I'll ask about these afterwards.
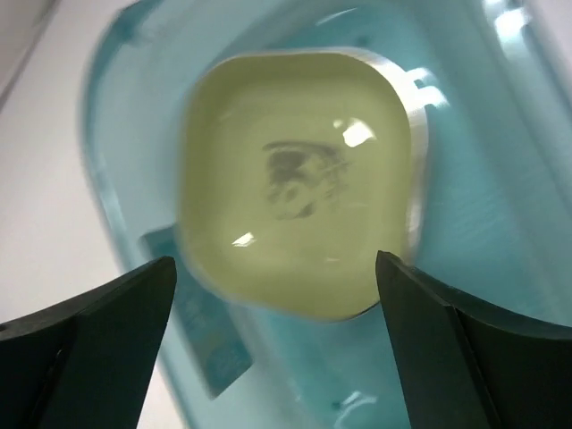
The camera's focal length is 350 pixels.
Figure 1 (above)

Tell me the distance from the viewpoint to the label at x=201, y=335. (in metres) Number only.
0.249
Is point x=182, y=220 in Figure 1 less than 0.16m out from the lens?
No.
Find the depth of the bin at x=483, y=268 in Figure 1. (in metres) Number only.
0.213
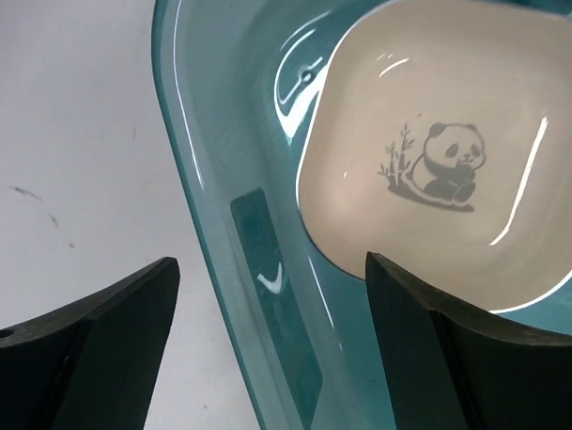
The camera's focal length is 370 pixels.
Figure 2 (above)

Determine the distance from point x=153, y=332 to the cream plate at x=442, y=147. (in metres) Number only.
0.189
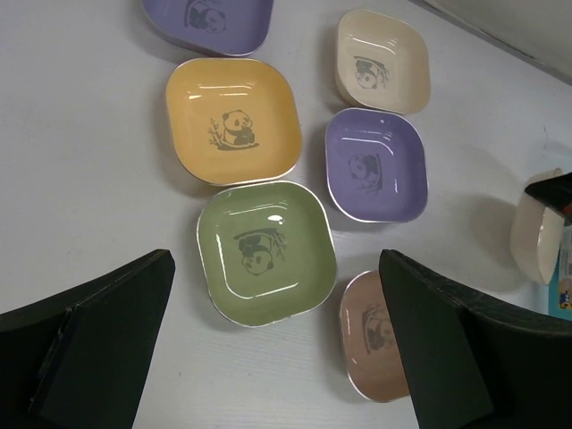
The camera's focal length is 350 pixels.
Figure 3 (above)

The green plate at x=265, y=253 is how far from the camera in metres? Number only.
0.392
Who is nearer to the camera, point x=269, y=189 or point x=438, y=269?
point x=269, y=189
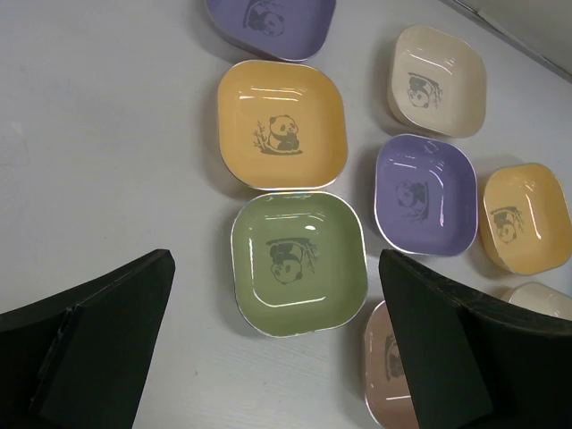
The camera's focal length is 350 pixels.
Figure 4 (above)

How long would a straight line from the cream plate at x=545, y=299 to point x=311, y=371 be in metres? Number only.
0.349
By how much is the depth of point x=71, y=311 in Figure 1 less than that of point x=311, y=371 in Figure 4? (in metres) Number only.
0.286
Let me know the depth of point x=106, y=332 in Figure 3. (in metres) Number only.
0.096
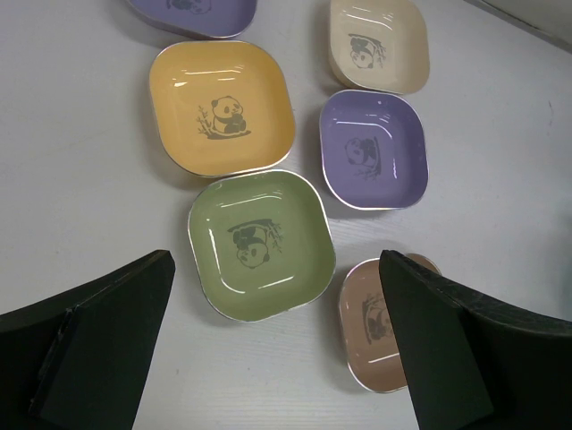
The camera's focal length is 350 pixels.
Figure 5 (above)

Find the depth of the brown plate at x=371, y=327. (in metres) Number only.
0.410
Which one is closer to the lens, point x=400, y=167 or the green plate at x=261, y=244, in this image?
green plate at x=261, y=244
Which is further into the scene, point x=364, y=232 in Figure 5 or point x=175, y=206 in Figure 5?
point x=364, y=232 in Figure 5
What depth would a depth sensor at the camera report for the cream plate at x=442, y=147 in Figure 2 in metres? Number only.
0.223
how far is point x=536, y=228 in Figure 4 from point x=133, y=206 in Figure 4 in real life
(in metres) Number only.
0.532
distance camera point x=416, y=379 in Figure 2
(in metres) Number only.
0.093
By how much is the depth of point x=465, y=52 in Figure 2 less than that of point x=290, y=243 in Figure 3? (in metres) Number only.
0.187
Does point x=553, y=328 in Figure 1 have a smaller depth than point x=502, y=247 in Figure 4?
Yes.
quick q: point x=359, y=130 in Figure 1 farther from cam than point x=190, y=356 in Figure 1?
No.
